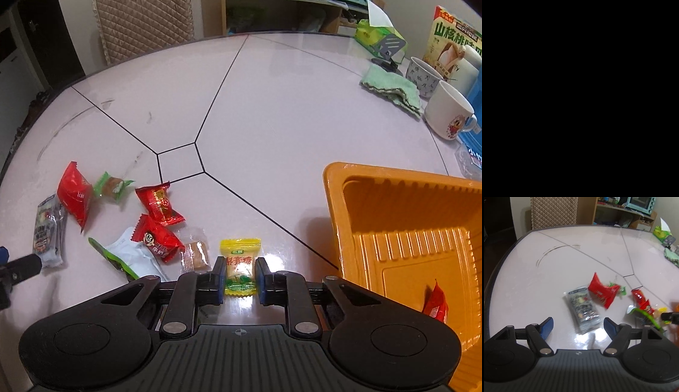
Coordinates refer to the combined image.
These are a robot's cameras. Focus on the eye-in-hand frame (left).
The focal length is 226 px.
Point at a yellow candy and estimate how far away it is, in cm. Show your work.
Pixel: (240, 265)
Endpoints: (240, 238), (241, 296)
Size in the image = sqrt((241 - 240)^2 + (296 - 238)^2) = 58 px
Actual size: about 4.6 cm
Depth = focal length * actual size / size in the image = 226 * 4.6 / 58 = 17.9 cm
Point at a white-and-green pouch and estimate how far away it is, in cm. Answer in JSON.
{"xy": [128, 255], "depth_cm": 16.2}
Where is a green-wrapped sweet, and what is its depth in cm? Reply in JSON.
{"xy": [111, 187], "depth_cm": 19.6}
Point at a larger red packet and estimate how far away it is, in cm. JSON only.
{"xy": [73, 196], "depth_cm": 17.3}
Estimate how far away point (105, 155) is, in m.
0.239
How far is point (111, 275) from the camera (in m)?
0.172
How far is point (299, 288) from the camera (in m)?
0.082
